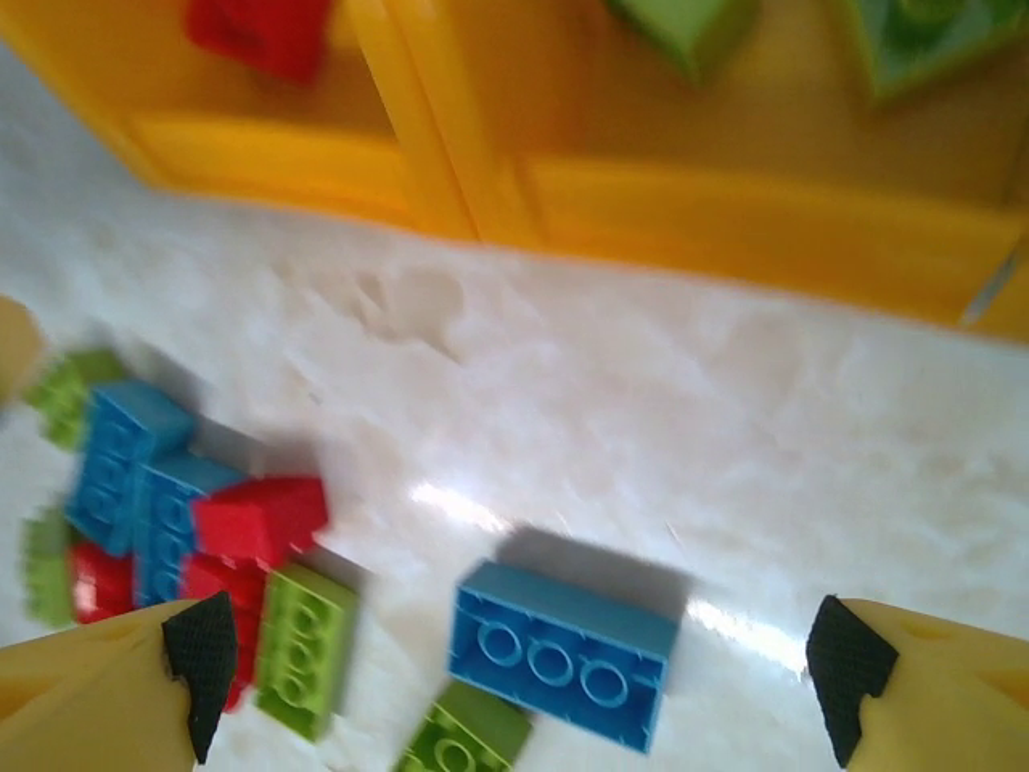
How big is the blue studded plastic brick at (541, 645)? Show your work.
Actual size ≈ 6.2 cm
Opposite edges: (455, 616), (662, 687)
Size in pixels = √((662 − 455)² + (687 − 616)²) = 219 px
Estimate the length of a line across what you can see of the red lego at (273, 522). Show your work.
Actual size ≈ 4.3 cm
Opposite edges: (196, 529), (326, 518)
Size in pixels = √((326 − 196)² + (529 − 518)²) = 130 px
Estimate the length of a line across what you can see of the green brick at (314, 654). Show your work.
Actual size ≈ 3.3 cm
Opposite edges: (261, 644), (346, 661)
Size in pixels = √((346 − 261)² + (661 − 644)²) = 87 px
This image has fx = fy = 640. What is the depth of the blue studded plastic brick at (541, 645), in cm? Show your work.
Distance from the camera = focal length × actual size ÷ size in pixels = 640 × 6.2 ÷ 219 = 18.1 cm
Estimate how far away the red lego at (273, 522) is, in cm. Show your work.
Distance from the camera = focal length × actual size ÷ size in pixels = 640 × 4.3 ÷ 130 = 21.2 cm
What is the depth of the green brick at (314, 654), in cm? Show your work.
Distance from the camera = focal length × actual size ÷ size in pixels = 640 × 3.3 ÷ 87 = 24.3 cm
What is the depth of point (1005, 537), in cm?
15.0
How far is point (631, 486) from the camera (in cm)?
18.5
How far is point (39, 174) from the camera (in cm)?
26.3
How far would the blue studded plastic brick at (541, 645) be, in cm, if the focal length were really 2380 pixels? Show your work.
Distance from the camera = focal length × actual size ÷ size in pixels = 2380 × 6.2 ÷ 219 = 67.4 cm
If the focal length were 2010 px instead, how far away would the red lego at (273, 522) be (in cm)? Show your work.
Distance from the camera = focal length × actual size ÷ size in pixels = 2010 × 4.3 ÷ 130 = 66.5 cm
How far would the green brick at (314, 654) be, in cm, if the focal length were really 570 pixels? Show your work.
Distance from the camera = focal length × actual size ÷ size in pixels = 570 × 3.3 ÷ 87 = 21.6 cm
